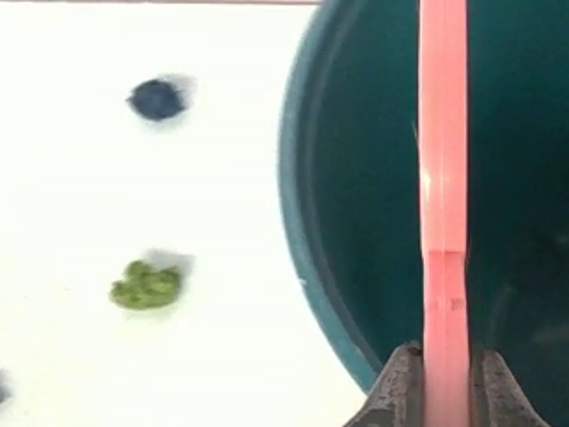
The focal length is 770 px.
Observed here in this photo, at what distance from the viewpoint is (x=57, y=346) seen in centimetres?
55.4

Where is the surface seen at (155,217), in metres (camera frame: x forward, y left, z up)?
(0.577, 0.087, -0.004)

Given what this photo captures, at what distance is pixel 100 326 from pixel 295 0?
0.942 ft

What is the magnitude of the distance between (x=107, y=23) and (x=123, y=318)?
25.6cm

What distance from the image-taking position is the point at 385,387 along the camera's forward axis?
11.4 centimetres

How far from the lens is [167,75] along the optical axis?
631mm

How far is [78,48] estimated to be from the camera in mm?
669

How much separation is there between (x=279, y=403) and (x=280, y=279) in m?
0.09

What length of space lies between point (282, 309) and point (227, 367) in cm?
5.1

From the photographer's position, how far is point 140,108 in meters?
0.61

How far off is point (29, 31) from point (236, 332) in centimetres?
33.0

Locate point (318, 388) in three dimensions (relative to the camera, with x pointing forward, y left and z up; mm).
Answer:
(484, -22, -111)

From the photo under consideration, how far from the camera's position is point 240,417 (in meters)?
0.49

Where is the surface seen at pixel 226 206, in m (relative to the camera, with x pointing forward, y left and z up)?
(0.564, 0.038, 0.004)

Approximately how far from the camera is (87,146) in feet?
2.04

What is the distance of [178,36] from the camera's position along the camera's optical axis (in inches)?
25.41

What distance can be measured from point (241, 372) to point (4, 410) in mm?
162

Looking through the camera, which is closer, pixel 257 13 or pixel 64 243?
pixel 64 243

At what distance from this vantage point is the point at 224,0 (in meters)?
0.65
